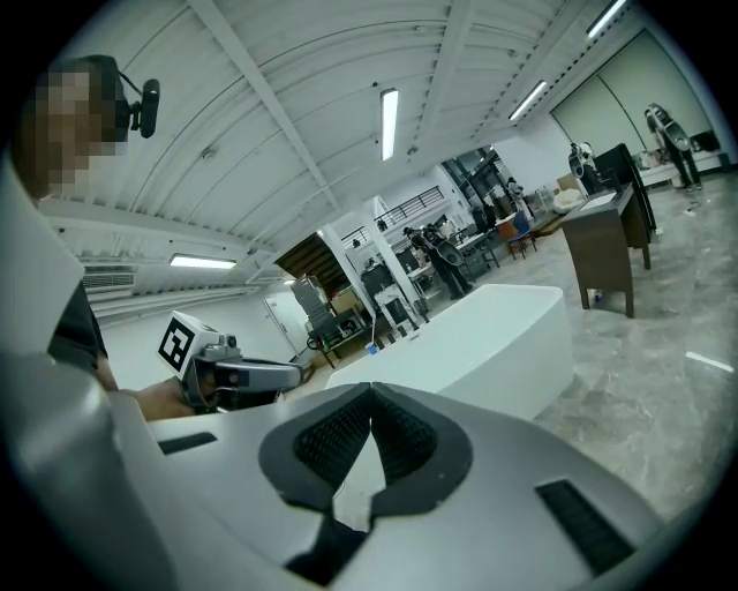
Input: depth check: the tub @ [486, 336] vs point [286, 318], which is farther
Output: point [286, 318]
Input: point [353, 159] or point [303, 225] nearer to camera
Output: point [353, 159]
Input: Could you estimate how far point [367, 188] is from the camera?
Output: 3.25 meters
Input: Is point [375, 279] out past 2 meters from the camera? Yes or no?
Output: yes
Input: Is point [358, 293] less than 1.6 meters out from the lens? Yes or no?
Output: no
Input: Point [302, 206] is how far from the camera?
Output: 2.81 meters
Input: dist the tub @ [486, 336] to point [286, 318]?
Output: 4.80 meters
